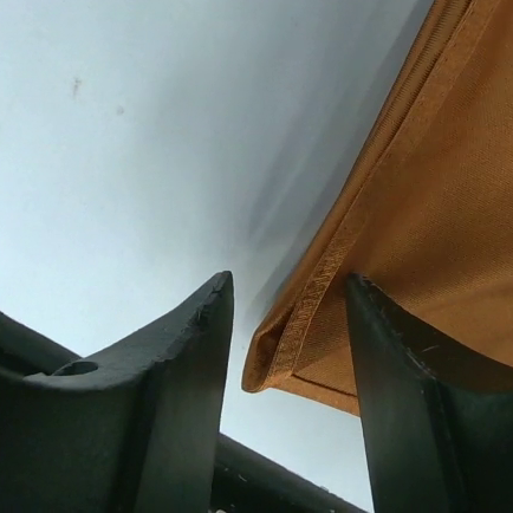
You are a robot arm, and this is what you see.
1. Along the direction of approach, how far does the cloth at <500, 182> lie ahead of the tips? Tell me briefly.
Something like 0.021 metres.
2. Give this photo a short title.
Gripper at a brown fabric corner
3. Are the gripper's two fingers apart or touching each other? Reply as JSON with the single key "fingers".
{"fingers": "apart"}
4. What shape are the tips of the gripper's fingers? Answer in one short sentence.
They taper to narrow, angled points.
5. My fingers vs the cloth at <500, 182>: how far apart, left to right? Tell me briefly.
Roughly 0.066 metres to the right.
